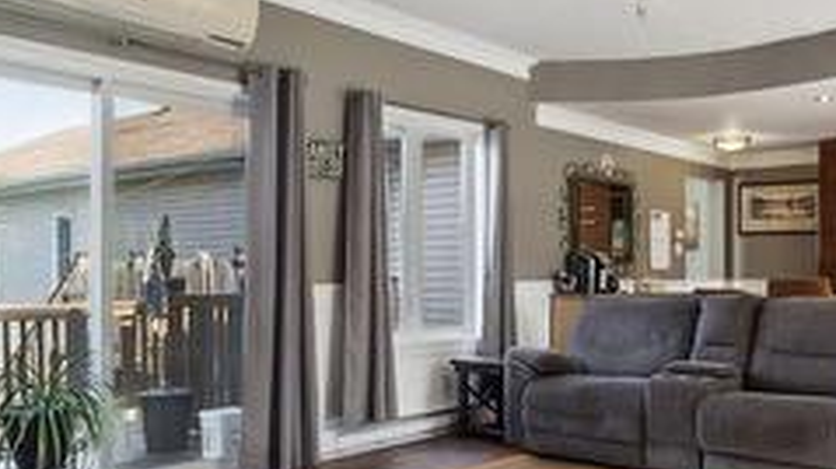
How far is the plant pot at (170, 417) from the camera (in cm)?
427.3
